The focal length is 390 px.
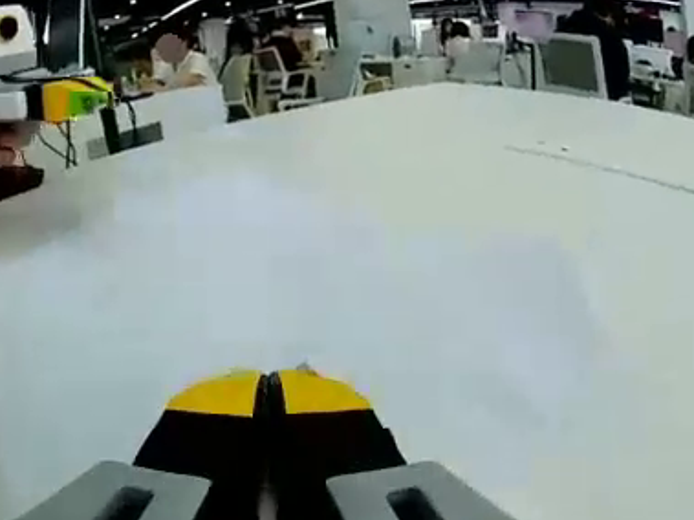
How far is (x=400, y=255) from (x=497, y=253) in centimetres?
5.3

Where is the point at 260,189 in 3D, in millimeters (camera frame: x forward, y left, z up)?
(303, 69, 57)

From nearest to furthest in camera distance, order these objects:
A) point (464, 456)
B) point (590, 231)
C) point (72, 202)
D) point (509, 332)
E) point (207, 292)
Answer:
point (464, 456) → point (509, 332) → point (207, 292) → point (590, 231) → point (72, 202)

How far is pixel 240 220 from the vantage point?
249 mm

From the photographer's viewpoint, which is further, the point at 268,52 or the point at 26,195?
the point at 268,52

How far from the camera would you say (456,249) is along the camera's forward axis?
7.95 inches

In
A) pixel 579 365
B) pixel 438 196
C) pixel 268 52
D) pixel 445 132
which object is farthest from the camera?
pixel 268 52

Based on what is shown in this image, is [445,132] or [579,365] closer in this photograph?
[579,365]

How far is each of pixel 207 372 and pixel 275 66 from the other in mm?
4357

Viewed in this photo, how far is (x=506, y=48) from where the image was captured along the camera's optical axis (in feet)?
10.25

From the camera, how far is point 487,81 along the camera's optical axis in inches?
127.28

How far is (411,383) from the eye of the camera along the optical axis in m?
0.13

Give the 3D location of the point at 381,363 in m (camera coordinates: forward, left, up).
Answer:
(0.135, -0.013, -0.037)

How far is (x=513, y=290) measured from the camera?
167mm

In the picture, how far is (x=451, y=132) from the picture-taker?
0.45 metres

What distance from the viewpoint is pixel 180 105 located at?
6.116 feet

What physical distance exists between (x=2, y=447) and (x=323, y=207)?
0.762 feet

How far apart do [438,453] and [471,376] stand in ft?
0.11

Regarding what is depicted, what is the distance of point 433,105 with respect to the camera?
0.65 metres

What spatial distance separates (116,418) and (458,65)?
3760 millimetres

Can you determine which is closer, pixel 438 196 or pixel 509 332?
pixel 509 332

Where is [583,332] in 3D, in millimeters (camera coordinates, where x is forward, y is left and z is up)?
(135, -98, -33)

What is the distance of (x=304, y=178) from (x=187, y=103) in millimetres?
1954
